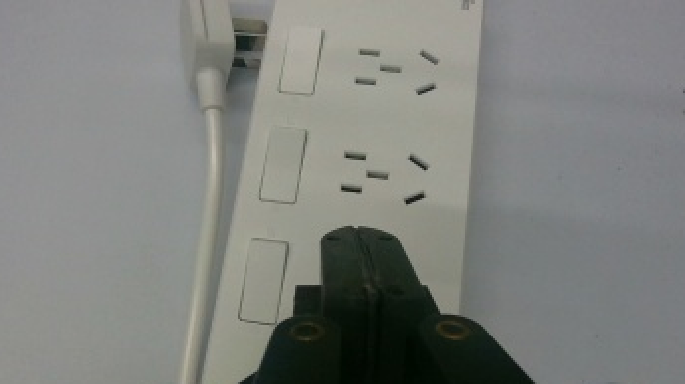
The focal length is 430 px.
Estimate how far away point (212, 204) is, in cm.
16.7
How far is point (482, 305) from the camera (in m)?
0.170
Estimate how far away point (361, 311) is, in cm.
7.6
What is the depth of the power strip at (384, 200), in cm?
15.6
